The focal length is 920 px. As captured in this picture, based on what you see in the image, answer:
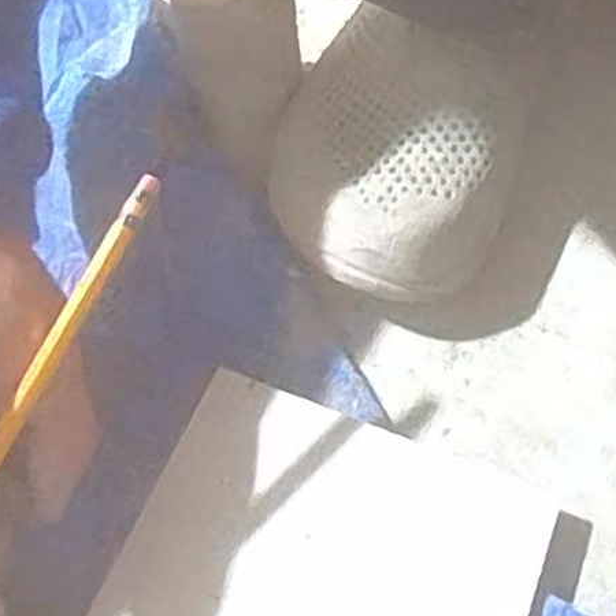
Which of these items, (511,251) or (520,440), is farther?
(511,251)

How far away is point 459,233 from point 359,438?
99mm

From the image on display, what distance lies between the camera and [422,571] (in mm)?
353

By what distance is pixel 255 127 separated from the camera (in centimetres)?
42.8

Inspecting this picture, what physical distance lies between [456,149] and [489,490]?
0.145m

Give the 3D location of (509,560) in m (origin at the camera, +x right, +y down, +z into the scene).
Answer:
(0.077, 0.095, 0.350)

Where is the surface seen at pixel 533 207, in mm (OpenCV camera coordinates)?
(107, -48, 428)

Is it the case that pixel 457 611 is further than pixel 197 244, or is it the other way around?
pixel 197 244

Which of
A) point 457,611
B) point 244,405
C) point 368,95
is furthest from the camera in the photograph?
point 368,95

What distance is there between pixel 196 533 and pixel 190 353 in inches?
3.04

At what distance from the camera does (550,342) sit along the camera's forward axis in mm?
404

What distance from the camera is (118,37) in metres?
0.454

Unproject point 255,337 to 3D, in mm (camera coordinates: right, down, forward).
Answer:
(-22, 12, 407)

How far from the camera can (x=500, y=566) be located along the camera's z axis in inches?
13.78

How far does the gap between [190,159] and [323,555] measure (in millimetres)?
182

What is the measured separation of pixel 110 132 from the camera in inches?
16.32

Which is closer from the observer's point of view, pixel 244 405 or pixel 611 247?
pixel 244 405

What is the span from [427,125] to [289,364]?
12.2 cm

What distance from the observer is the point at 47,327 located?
1.053ft

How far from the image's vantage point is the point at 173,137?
41.6cm

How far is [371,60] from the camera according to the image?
0.427 m

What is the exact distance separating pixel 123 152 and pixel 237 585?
19.1cm

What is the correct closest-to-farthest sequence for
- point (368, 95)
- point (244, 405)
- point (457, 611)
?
1. point (457, 611)
2. point (244, 405)
3. point (368, 95)
